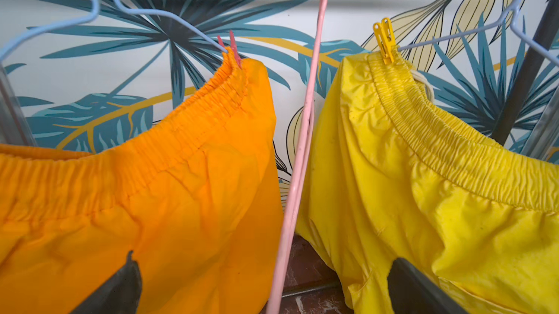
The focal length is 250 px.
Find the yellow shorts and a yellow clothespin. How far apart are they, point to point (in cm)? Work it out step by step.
Yellow shorts: at (508, 225), depth ≈ 22.9 cm
Yellow clothespin: at (381, 28), depth ≈ 32.9 cm
Offset in the image plane ≈ 21.8 cm
Depth offset = 32.9 − 22.9 = 10.0 cm
Distance = √(offset in the image plane² + depth offset²) = √(21.8² + 10.0²) = 24.0 cm
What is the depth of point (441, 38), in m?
0.527
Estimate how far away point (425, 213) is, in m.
0.279
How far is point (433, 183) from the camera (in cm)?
27.7
